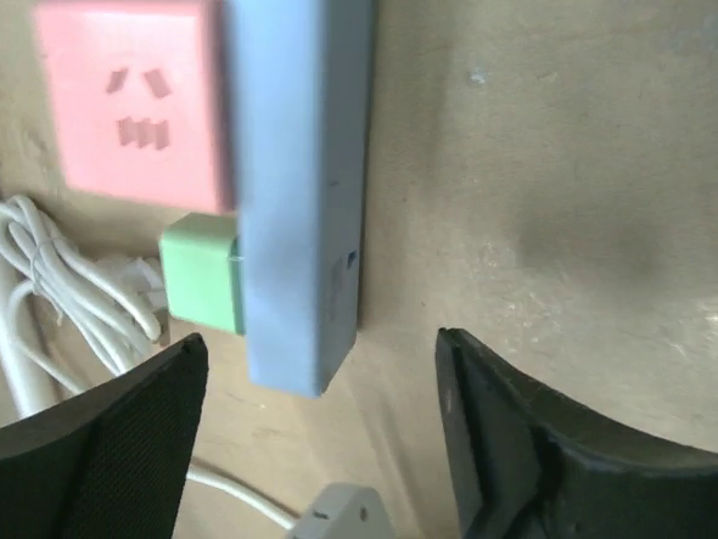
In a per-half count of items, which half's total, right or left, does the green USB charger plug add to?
left
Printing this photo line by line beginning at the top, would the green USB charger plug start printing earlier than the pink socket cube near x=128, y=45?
no
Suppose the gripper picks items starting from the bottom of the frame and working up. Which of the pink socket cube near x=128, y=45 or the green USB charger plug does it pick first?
the green USB charger plug
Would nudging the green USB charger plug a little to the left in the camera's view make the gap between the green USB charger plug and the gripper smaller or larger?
larger
